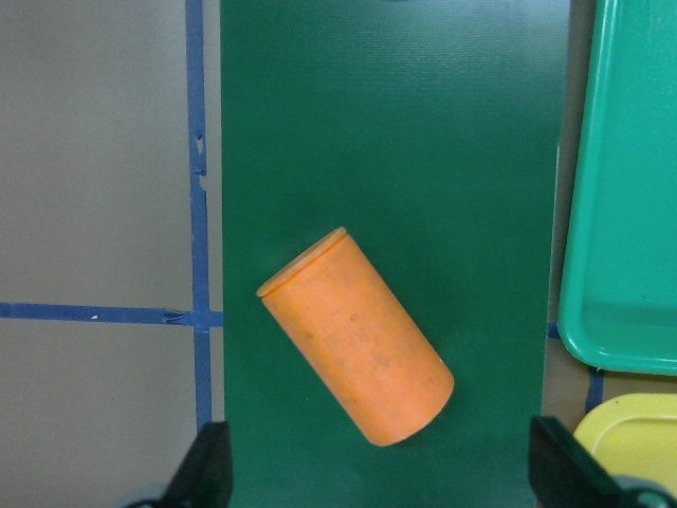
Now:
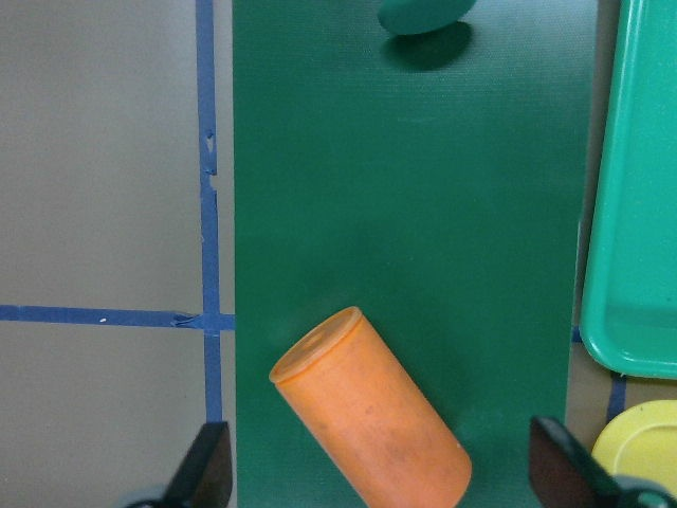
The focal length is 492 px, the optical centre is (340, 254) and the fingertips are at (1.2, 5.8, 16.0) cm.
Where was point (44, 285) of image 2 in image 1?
[37, 282]
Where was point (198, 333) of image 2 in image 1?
[188, 330]
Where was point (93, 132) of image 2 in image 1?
[85, 133]
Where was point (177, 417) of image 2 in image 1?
[168, 412]
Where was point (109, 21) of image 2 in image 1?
[101, 25]
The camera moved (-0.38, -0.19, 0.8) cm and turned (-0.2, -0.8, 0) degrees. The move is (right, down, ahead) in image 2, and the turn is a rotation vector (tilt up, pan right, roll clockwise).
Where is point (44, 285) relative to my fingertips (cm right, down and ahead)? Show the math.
Match in image 1: (37, 282)
Lens distortion: small
With the camera's turn undone = (37, 282) rotated by (0.2, 0.8, 0) degrees = (46, 280)
Shift in y = 280 − 285 = -5 px, too small to triangulate
Estimated depth ≈ 30.1 cm
Right of the camera = (x − centre x) × depth / focal length = (44 − 340) × 30.1 / 492 = -18.1 cm
Down from the camera = (y − centre y) × depth / focal length = (285 − 254) × 30.1 / 492 = 1.9 cm
Offset = (right, down, depth) − fingertips = (-18.1, 1.9, 30.1) − (1.2, 5.8, 16.0) = (-19.3, -3.9, 14.1) cm
Between the fingers? no
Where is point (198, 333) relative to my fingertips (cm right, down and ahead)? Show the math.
Match in image 1: (188, 330)
Lens distortion: small
With the camera's turn undone = (188, 330) rotated by (0.2, 0.8, 0) degrees = (196, 328)
Shift in y = 328 − 333 = -5 px, too small to triangulate
Estimated depth ≈ 29.6 cm
Right of the camera = (x − centre x) × depth / focal length = (198 − 340) × 29.6 / 492 = -8.5 cm
Down from the camera = (y − centre y) × depth / focal length = (333 − 254) × 29.6 / 492 = 4.8 cm
Offset = (right, down, depth) − fingertips = (-8.5, 4.8, 29.6) − (1.2, 5.8, 16.0) = (-9.7, -1.0, 13.6) cm
Between the fingers? no
